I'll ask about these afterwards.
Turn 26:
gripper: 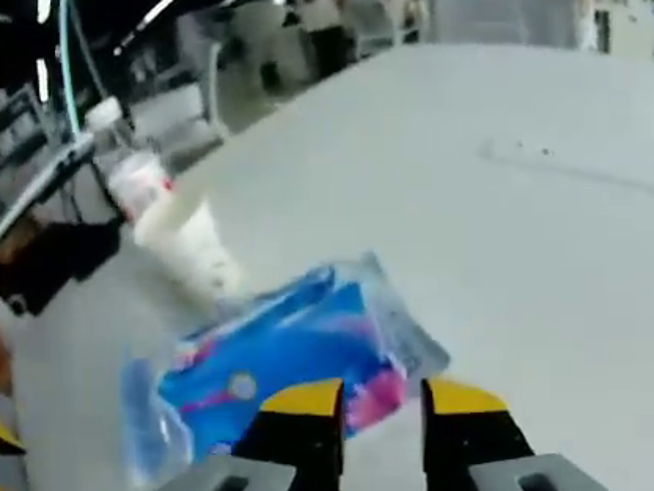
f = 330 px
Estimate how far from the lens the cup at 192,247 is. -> ~216 millimeters.
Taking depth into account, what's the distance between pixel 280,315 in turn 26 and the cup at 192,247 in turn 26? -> ~87 millimeters.
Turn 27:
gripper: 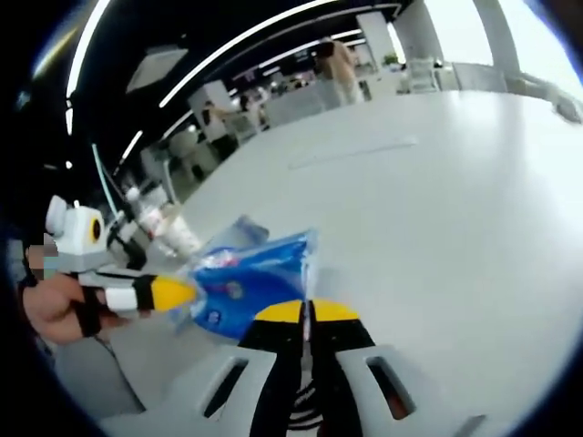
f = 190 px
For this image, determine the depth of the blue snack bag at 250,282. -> ~151 millimeters.
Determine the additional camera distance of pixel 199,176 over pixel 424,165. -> ~3391 millimeters.
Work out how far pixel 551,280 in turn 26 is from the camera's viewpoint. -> ~176 millimeters.
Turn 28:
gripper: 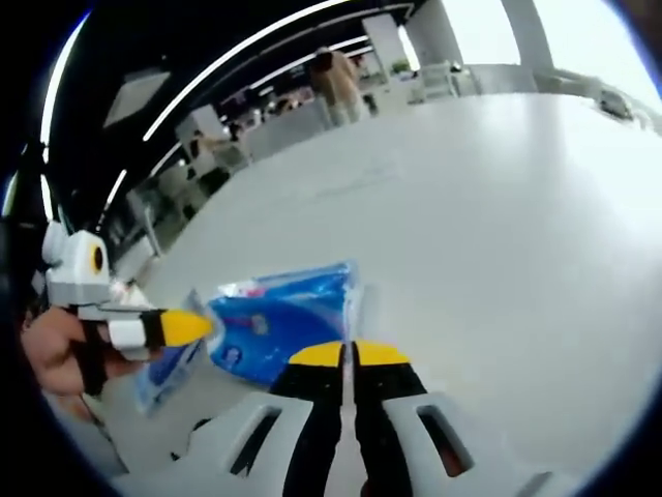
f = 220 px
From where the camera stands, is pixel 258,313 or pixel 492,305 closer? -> Pixel 492,305.
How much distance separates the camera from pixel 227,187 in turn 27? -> ~546 millimeters.
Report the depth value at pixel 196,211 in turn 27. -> ~501 millimeters.
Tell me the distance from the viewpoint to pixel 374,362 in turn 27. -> ~52 millimeters.
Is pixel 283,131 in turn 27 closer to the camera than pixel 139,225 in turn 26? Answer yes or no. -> No.
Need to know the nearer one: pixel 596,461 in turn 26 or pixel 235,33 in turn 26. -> Pixel 596,461 in turn 26.
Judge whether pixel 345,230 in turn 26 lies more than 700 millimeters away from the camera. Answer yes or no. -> No.
